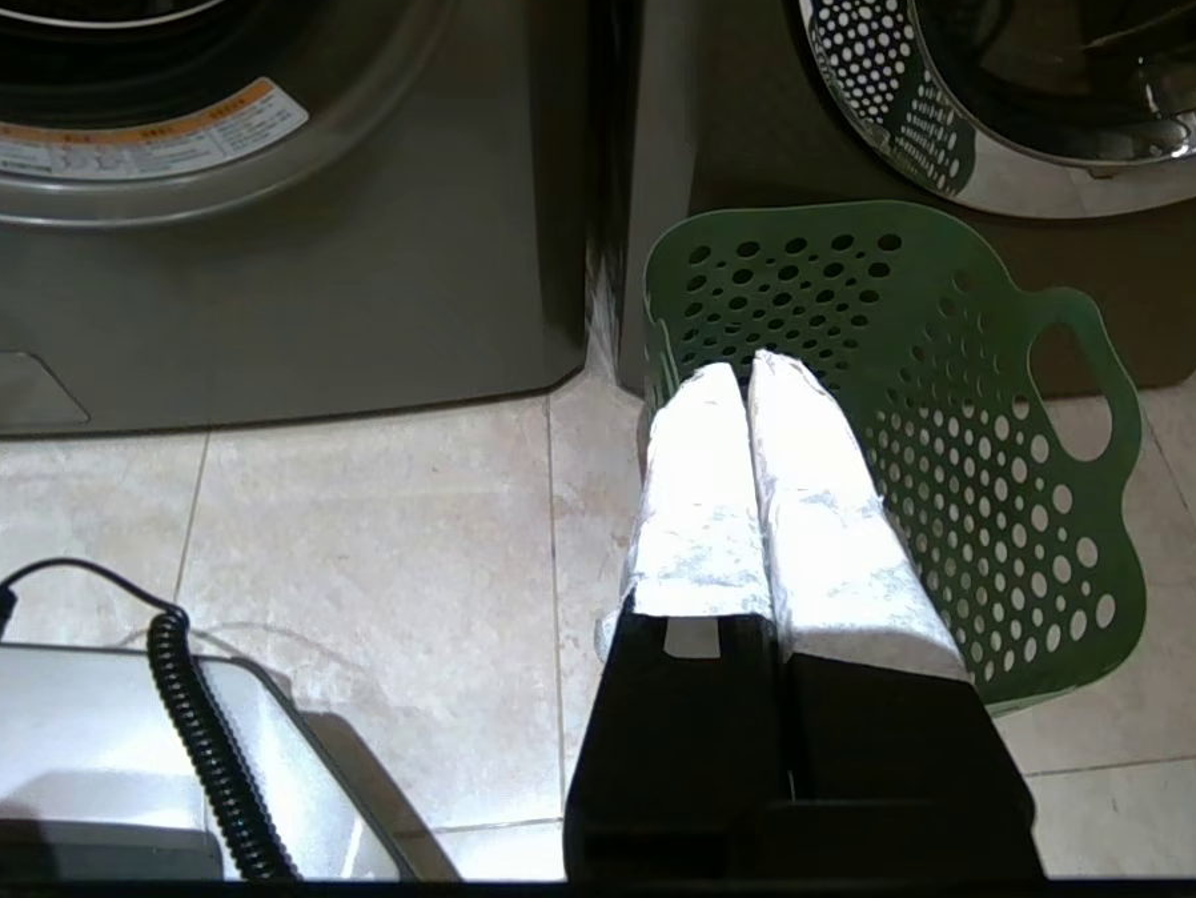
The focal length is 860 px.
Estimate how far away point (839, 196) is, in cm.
67.9
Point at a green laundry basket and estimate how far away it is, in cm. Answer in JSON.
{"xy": [862, 287], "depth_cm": 74.8}
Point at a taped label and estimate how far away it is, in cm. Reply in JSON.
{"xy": [175, 147], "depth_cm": 61.2}
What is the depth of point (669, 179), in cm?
67.2
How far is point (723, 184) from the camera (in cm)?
67.0
